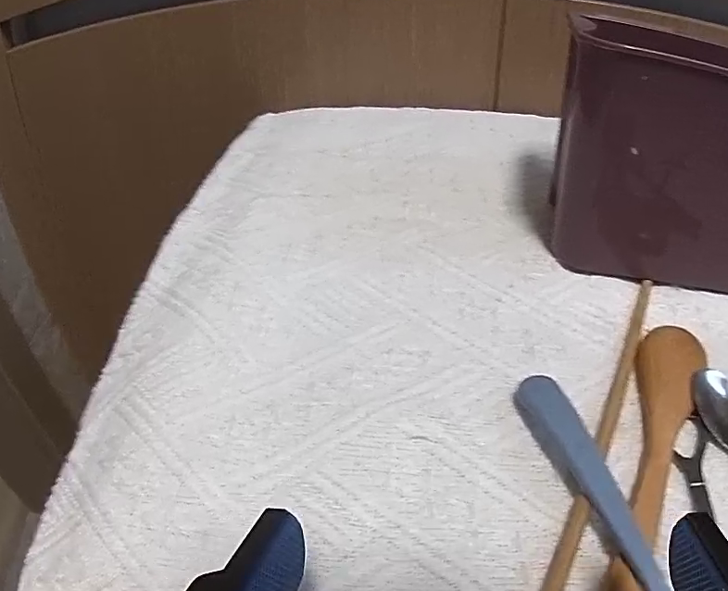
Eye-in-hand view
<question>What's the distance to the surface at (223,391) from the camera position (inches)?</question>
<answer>That's 8 in.</answer>
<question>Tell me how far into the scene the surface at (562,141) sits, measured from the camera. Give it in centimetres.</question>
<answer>I'd estimate 24 cm.</answer>
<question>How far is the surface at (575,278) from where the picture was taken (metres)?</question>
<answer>Approximately 0.25 m.</answer>
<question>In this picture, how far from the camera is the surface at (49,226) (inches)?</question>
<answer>21 in.</answer>
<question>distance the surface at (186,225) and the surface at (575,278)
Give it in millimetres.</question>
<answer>Roughly 197 mm.</answer>
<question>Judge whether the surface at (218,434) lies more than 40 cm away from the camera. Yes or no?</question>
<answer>No.</answer>
